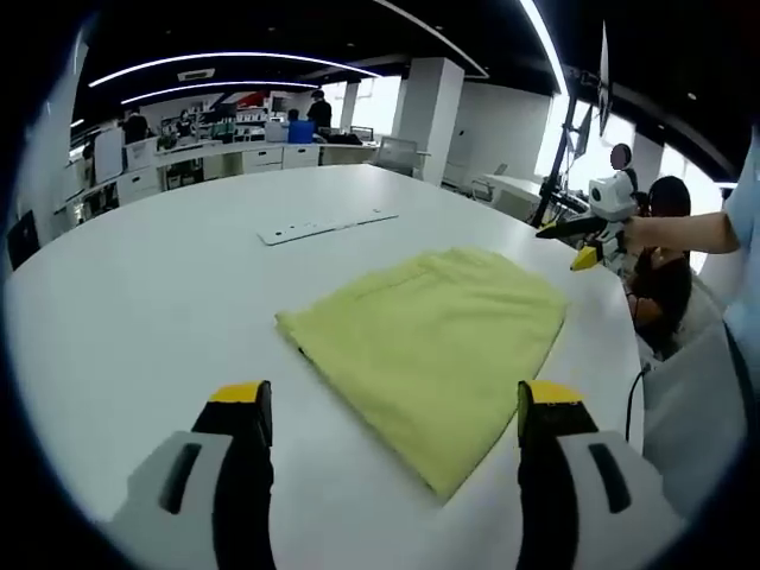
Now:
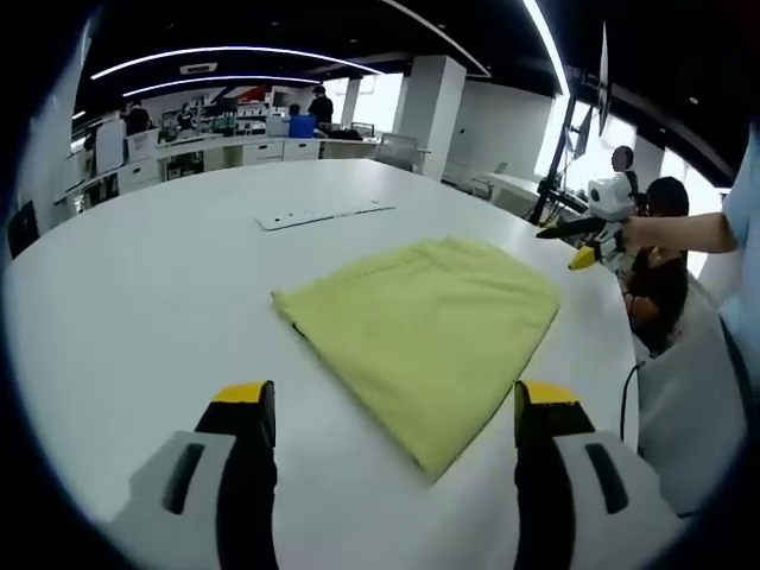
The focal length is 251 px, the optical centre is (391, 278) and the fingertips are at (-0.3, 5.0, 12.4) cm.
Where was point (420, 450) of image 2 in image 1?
[430, 473]
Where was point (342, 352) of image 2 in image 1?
[348, 374]
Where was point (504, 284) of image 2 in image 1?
[510, 296]
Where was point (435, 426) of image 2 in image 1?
[444, 449]
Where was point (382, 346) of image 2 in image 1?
[390, 367]
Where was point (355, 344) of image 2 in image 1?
[362, 367]
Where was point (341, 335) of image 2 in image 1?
[348, 358]
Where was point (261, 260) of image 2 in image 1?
[264, 278]
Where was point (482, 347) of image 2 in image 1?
[489, 364]
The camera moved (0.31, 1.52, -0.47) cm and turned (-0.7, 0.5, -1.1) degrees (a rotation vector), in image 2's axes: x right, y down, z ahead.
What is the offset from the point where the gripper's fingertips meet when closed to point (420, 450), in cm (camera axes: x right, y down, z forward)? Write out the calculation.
In image 1: (430, 473)
Lens distortion: too large to triangulate
Estimated depth ~ 13.4 cm
Right of the camera ~ 1.9 cm
Down from the camera ~ 11.1 cm
Offset = (right, down, depth) - fingertips = (1.9, 11.1, 13.4) - (-0.3, 5.0, 12.4) = (2.2, 6.1, 1.0) cm
Between the fingers? no
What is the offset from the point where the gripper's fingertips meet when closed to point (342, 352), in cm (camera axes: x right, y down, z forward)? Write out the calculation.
In image 1: (348, 374)
Lens distortion: too large to triangulate
Estimated depth ~ 18.8 cm
Right of the camera ~ -3.8 cm
Down from the camera ~ 5.8 cm
Offset = (right, down, depth) - fingertips = (-3.8, 5.8, 18.8) - (-0.3, 5.0, 12.4) = (-3.5, 0.8, 6.4) cm
Between the fingers? no
